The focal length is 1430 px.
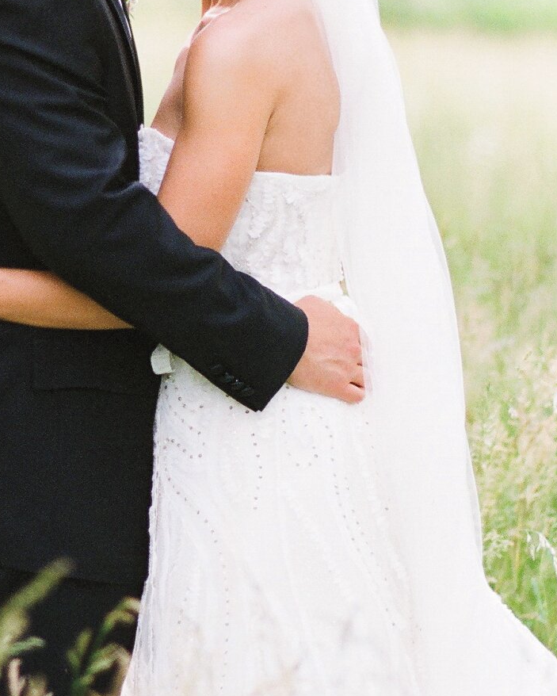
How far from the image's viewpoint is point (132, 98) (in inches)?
99.5

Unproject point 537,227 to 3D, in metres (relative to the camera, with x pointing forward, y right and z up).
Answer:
(6.57, 1.17, 0.54)

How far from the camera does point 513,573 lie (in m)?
3.72

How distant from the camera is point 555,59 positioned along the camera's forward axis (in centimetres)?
1440

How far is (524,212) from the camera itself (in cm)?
706

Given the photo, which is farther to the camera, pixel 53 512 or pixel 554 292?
pixel 554 292

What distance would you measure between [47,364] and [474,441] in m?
1.72

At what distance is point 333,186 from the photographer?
273 centimetres

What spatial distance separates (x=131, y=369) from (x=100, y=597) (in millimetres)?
416

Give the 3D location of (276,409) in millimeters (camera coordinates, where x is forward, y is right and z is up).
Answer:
(2644, -4, -112)

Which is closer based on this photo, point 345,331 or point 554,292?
point 345,331

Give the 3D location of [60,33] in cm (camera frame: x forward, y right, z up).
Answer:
(231, -36, 51)

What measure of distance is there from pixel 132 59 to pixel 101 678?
3.79 ft

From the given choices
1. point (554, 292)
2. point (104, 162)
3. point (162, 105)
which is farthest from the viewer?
point (554, 292)

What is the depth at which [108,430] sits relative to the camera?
2.56 meters

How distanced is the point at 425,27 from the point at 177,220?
16.9 meters

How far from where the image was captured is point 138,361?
8.57ft

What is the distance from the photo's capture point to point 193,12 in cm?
1643

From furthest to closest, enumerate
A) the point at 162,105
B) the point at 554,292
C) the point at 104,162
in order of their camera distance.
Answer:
the point at 554,292 → the point at 162,105 → the point at 104,162

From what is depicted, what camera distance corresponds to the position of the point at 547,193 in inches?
296

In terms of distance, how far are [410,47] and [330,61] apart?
1241 cm

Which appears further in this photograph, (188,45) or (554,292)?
(554,292)

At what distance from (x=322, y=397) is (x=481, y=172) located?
18.2ft
